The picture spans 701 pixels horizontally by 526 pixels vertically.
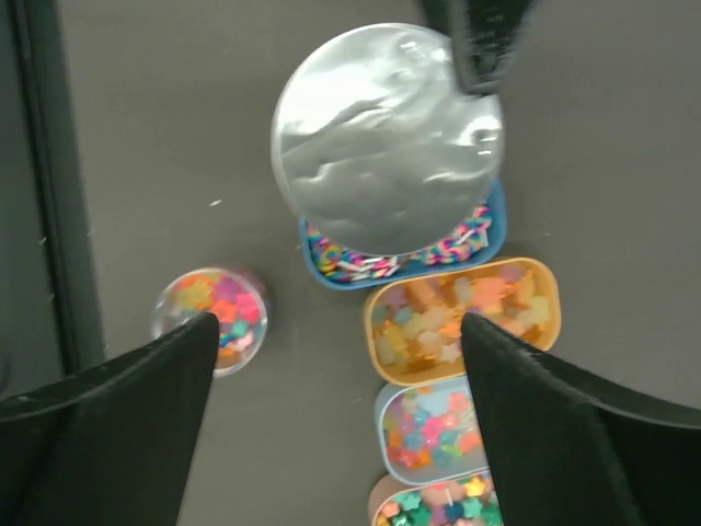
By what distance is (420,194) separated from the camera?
16.2cm

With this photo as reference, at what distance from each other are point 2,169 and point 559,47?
0.55 meters

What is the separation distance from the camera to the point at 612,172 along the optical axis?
46.0 centimetres

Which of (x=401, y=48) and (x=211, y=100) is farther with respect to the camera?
(x=211, y=100)

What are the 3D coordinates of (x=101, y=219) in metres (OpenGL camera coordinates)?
(-0.235, 0.044, -0.402)

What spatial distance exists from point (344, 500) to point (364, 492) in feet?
0.07

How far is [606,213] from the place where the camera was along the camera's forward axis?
0.46m

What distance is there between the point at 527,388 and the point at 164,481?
0.09 m

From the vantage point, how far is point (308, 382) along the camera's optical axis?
0.44 m

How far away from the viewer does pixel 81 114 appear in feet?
1.29

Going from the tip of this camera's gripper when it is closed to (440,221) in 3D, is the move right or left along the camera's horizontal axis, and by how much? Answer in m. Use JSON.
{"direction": "right", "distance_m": 0.039}

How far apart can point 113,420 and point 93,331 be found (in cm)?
39.4

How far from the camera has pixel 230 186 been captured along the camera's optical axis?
0.41 m

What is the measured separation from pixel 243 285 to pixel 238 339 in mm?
47

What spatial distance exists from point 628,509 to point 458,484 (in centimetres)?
45.1

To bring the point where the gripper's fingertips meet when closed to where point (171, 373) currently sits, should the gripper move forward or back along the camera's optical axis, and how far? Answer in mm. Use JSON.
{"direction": "back", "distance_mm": 45}

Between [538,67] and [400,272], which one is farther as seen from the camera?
[538,67]

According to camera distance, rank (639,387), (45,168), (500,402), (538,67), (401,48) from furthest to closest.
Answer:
1. (639,387)
2. (538,67)
3. (45,168)
4. (401,48)
5. (500,402)

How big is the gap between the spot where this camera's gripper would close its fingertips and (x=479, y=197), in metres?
0.07

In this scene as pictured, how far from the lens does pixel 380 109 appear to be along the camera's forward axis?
15.2cm

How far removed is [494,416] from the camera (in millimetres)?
114

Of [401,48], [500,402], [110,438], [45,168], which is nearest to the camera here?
[110,438]

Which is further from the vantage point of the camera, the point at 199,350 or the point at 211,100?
the point at 211,100

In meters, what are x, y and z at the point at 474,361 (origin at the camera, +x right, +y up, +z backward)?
(0.039, -0.029, -0.133)

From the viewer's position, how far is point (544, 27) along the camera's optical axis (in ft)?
1.43

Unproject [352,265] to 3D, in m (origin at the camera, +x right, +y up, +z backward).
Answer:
(0.002, 0.001, -0.411)

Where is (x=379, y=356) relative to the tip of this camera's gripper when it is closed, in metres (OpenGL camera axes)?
(0.032, -0.068, -0.272)
